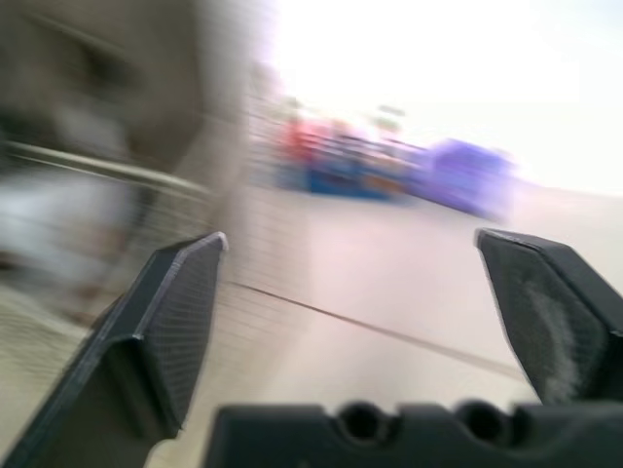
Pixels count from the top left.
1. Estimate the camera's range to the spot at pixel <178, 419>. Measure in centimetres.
6.8 cm
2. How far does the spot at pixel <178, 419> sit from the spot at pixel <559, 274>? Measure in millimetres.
74 mm
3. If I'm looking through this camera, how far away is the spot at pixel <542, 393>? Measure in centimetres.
7.2 cm
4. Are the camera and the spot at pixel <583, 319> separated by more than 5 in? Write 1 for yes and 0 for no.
0
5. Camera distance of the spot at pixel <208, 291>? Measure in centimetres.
9.2 cm
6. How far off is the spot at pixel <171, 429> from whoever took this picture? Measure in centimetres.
6.9 cm
